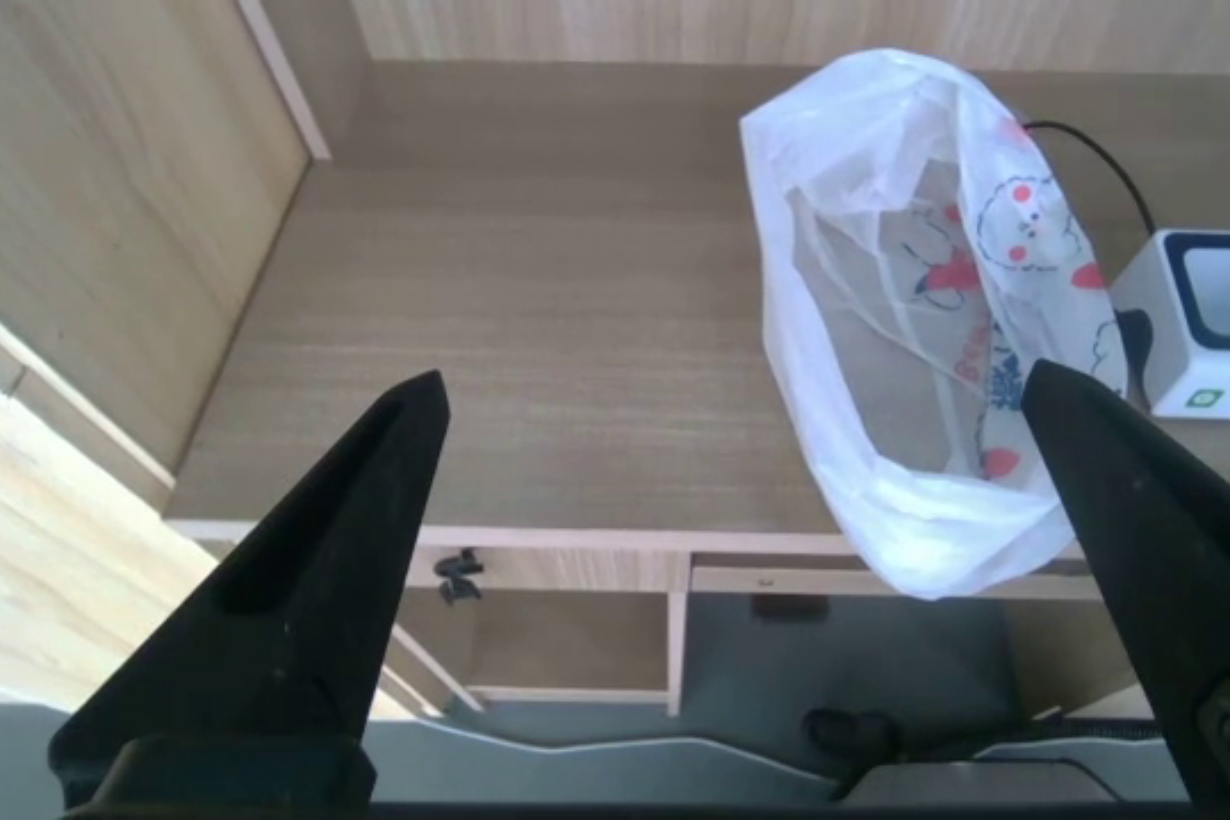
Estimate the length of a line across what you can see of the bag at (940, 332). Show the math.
Actual size ≈ 34.1 cm
Edge pixels: (839, 60), (1030, 572)
Apparent size = √((1030 − 839)² + (572 − 60)²) = 546 px
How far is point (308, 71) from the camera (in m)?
0.587
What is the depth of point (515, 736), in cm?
107.0
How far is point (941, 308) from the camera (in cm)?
54.3
